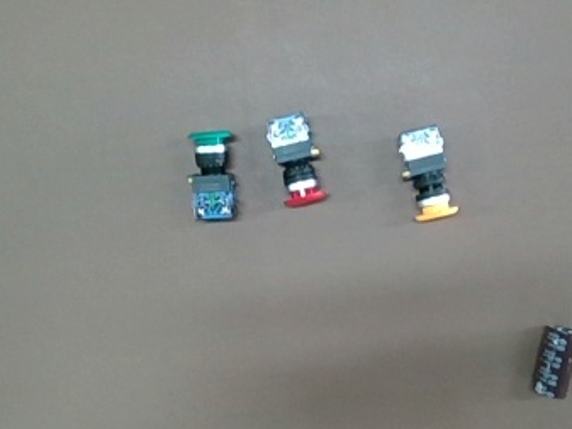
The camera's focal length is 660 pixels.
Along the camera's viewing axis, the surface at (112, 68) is 61.8 cm out.
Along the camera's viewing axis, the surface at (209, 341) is 62.5 cm out.
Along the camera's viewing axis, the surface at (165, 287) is 62.6 cm out.
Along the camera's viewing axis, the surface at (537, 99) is 57.8 cm out.
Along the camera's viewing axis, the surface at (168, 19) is 60.9 cm out.
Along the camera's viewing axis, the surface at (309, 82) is 59.9 cm out.
